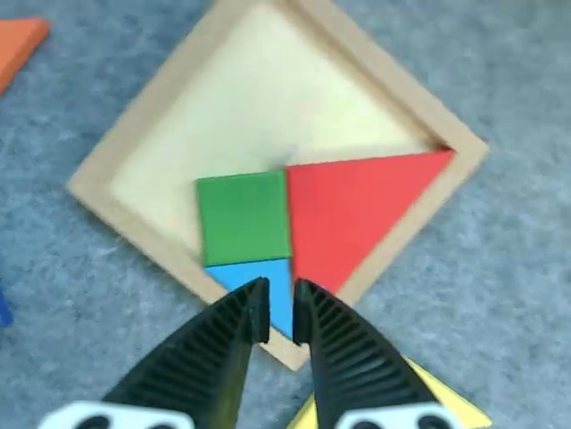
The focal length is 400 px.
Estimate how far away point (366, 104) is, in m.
0.16
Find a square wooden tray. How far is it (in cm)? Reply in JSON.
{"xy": [259, 99], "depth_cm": 16.1}
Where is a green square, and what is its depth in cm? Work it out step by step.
Position in the image: (243, 218)
Opposite edges: (240, 175), (249, 261)
Apparent size = √((249 − 240)² + (261 − 175)²) = 86 px
True size ≈ 3.4 cm
Depth = focal length × true size ÷ apparent size = 400 × 3.4 ÷ 86 = 15.8 cm
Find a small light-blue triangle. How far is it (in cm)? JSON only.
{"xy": [236, 273], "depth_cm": 16.1}
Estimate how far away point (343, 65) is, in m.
0.16
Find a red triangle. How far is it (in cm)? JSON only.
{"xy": [358, 210], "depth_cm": 16.0}
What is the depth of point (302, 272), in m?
0.16
